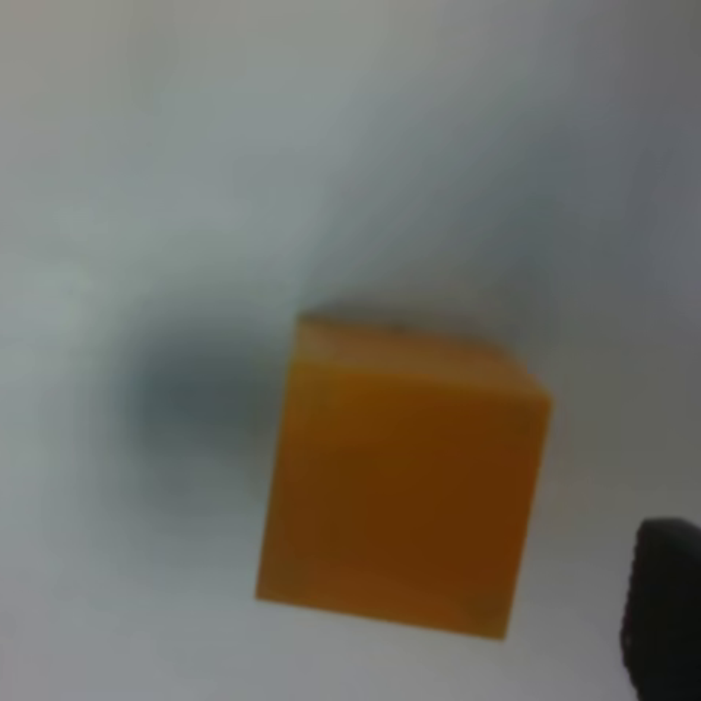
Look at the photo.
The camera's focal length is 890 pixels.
Looking through the wrist camera, the vertical separation between the gripper's forward line and the orange cube is 13 mm up.
The orange cube lies ahead of the gripper tips, along the gripper axis, by 15 mm.
